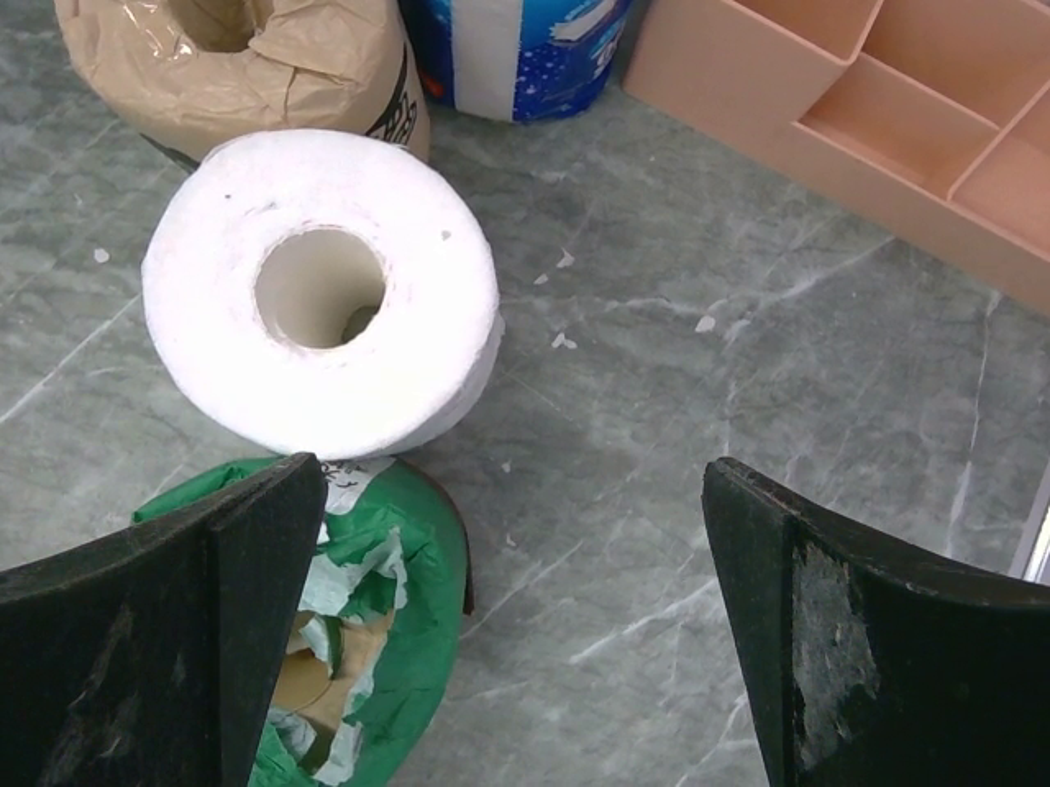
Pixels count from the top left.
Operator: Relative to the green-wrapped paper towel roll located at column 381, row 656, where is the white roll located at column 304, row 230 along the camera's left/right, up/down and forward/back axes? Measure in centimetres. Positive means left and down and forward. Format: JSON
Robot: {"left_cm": 3.2, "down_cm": -12.1, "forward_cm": 3.2}
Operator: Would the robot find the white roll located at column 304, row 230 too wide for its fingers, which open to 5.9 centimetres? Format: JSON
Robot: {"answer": true}
